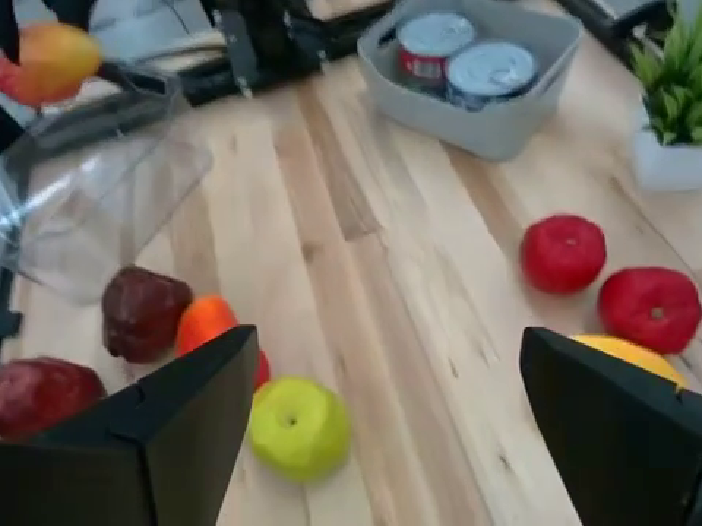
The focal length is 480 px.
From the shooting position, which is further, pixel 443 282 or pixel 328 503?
pixel 443 282

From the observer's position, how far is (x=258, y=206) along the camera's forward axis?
51.6 cm

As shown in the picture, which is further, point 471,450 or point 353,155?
point 353,155

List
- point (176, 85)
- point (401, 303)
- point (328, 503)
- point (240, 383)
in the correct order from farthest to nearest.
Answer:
point (176, 85) → point (401, 303) → point (328, 503) → point (240, 383)

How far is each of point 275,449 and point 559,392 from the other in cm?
25.9

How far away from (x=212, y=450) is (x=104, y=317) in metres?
0.370

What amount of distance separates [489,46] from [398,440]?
38.3cm

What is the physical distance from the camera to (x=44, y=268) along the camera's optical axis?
43.2cm

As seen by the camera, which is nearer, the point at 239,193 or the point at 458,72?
the point at 458,72

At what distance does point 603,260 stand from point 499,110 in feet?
0.544

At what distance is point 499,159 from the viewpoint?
492 millimetres

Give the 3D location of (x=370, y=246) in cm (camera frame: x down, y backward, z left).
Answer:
(-1.6, -46.2, -1.9)

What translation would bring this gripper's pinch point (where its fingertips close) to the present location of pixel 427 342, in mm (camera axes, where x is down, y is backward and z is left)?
(48, -289, -55)

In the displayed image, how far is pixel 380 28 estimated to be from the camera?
53.2 cm

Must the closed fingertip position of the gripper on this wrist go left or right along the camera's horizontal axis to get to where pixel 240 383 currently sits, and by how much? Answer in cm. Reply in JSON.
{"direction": "left", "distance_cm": 3.1}

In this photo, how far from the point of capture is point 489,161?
49.5cm

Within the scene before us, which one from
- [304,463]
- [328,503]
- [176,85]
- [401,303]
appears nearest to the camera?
[304,463]

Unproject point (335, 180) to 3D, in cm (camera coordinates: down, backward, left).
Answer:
(-9.0, -51.7, 1.7)

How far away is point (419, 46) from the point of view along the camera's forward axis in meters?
0.506

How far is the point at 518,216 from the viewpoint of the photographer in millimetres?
451

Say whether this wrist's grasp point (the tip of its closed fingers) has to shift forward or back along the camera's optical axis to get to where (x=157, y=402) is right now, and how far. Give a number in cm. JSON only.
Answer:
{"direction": "back", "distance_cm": 4.1}

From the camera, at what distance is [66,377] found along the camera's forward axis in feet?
1.222

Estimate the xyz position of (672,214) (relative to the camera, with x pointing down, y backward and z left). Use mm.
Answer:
(-44, -424, -286)

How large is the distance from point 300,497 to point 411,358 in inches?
5.36

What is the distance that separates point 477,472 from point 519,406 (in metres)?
0.059

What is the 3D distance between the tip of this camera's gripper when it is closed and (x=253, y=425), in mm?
244

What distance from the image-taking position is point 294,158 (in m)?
0.547
